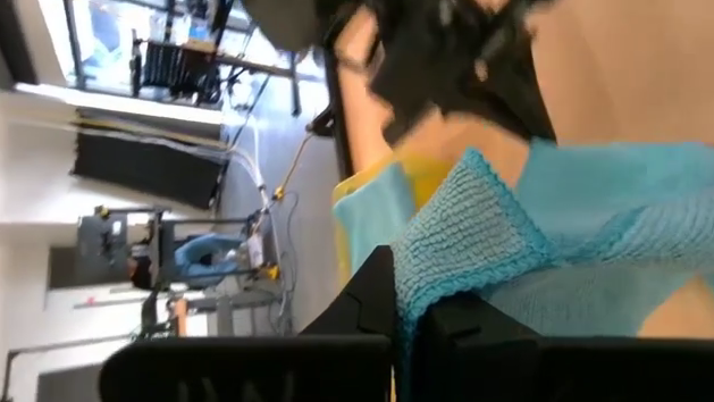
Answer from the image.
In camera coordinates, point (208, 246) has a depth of 3.57 metres.
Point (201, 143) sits 4.72 metres from the camera.
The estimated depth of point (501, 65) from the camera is 0.24 metres.
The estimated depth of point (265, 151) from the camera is 3.77 metres.
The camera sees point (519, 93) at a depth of 0.25 metres.
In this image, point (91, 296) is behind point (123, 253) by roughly 1.27 metres.
